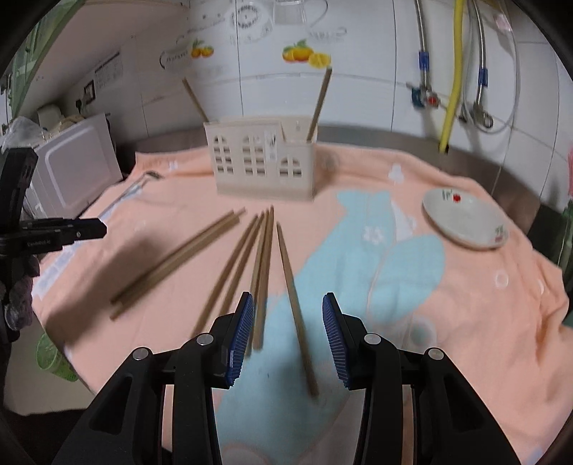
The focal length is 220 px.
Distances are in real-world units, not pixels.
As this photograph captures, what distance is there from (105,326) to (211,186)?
0.35 m

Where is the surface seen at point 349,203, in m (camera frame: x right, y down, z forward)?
(0.113, -0.071, 0.378)

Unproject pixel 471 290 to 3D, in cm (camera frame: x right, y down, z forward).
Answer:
(24.0, 6.2, 20.6)

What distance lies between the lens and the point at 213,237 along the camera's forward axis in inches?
12.33

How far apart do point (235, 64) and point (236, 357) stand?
21.00 inches

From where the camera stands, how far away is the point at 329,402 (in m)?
0.14

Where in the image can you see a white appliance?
(72, 167)

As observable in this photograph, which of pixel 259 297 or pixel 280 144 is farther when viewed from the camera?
pixel 280 144

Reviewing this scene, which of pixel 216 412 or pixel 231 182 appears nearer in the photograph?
pixel 216 412

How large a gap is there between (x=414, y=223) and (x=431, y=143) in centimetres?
20.1

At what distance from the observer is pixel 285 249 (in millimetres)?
289

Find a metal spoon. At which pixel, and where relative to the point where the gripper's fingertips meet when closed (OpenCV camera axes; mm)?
(130,189), offset (-392, -172, 312)

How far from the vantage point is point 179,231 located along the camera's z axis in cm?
32.8

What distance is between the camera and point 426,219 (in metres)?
0.33

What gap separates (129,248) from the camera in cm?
30.1

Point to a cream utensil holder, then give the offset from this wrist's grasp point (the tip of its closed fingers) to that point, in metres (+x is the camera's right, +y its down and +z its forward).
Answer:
(263, 161), offset (-0.038, -0.172, 0.216)

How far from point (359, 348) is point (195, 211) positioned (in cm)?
36.6

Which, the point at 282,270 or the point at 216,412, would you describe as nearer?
the point at 216,412

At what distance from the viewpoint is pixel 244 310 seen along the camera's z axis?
9.7cm

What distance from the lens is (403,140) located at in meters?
0.37

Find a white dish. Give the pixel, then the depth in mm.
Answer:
(465, 218), 317 mm
